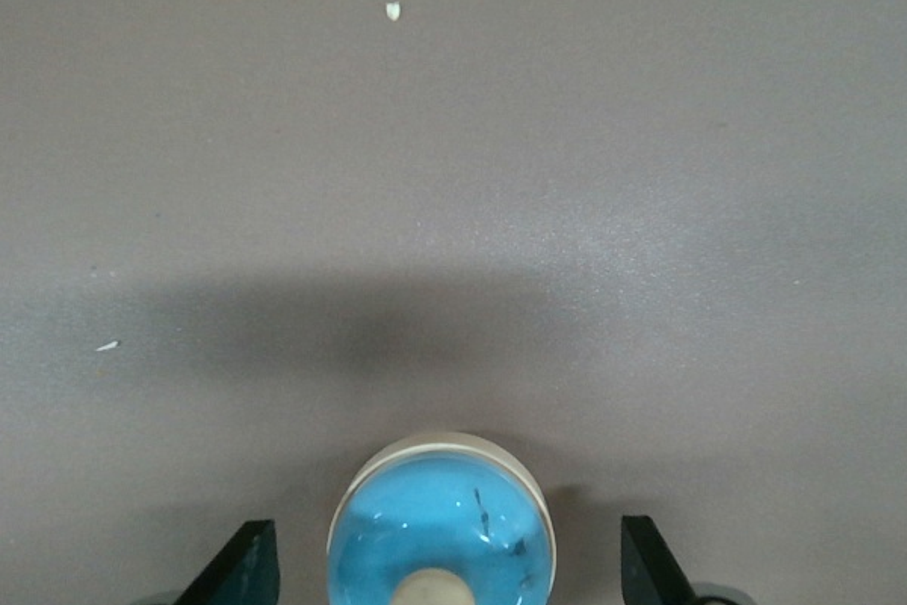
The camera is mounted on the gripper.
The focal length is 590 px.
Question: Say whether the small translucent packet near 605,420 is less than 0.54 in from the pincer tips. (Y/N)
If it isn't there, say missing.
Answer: missing

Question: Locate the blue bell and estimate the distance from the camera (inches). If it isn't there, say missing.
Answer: 439,564, 5 in

